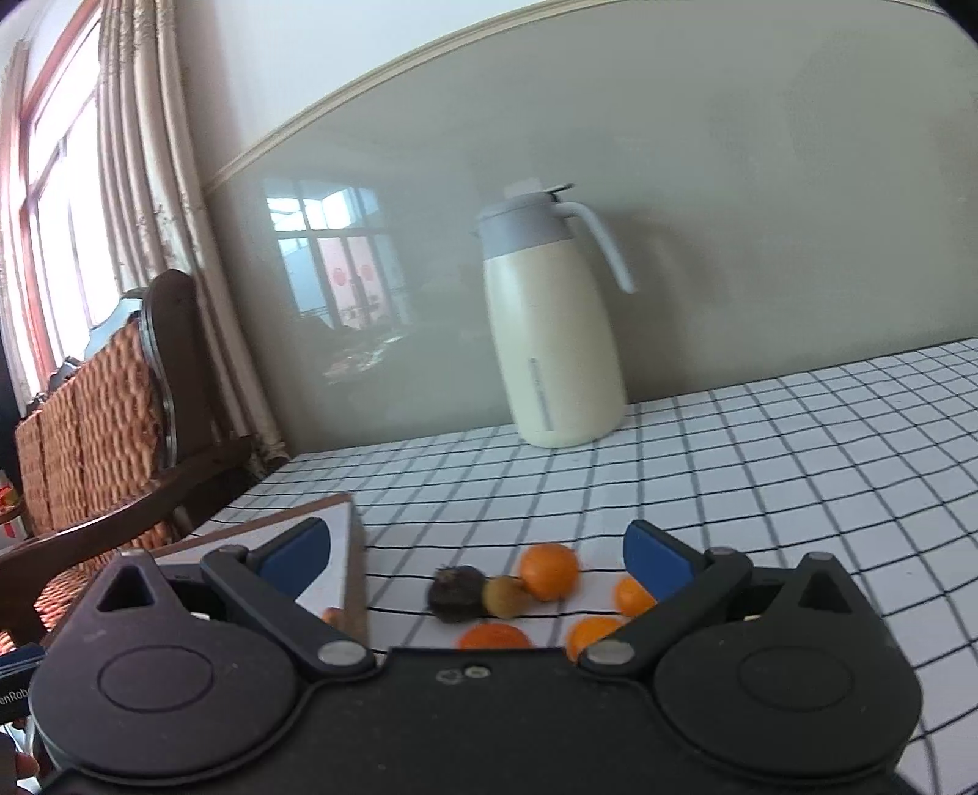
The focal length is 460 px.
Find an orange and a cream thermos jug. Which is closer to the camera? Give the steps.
Orange: at (548, 567), depth ≈ 26.1 cm
Cream thermos jug: at (548, 318), depth ≈ 45.2 cm
Compare the depths: 26.1 < 45.2
Answer: orange
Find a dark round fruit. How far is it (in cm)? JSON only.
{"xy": [453, 594], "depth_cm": 27.0}
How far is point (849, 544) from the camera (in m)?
0.206
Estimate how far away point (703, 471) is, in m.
0.357
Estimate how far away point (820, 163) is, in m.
0.389
